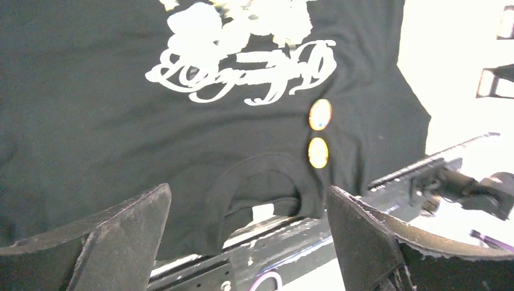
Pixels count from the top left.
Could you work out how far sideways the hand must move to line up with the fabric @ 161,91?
Something like 0.090 m left.
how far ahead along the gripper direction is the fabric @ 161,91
About 0.130 m, forward only.
